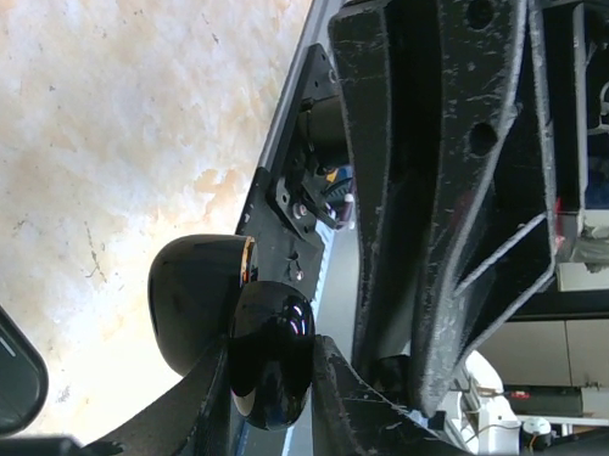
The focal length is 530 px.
### narrower than 1 cm, the tiny black earbud at [274, 324]? Yes or no?
no

### The tiny black earbud at [274, 324] — depth in cm? Tell me briefly.
Roughly 12.7 cm.

### Along whichever side is longest, how long is the tiny black earbud at [274, 324] in cm? Answer in a sentence.
It measures roughly 3.8 cm.

